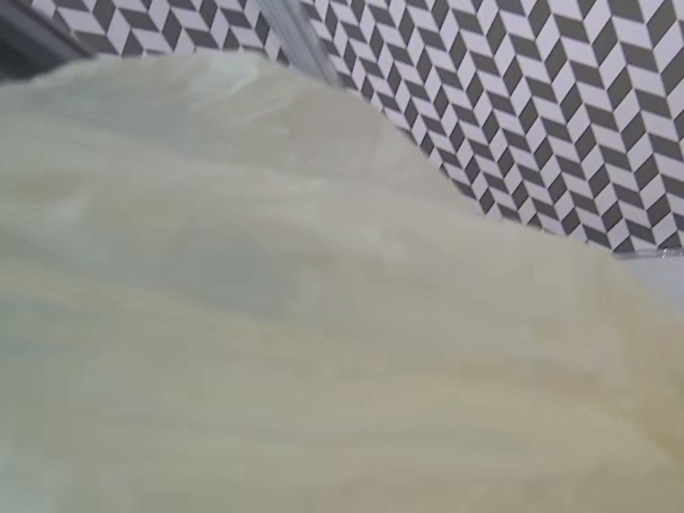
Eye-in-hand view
Seen from the camera, pixel (449, 63) lies at a depth of 0.618 m.
Pixel (483, 164) lies at a distance from pixel (532, 104) of about 0.100 m.
The range from the camera to pixel (397, 56) is 0.658 m.
Of pixel (412, 92) and pixel (532, 104), the camera is farther from pixel (412, 92).
Looking through the camera, pixel (472, 116) is about 0.640 m away.
Straight-line distance, pixel (397, 56) to pixel (449, 63): 0.065 m.
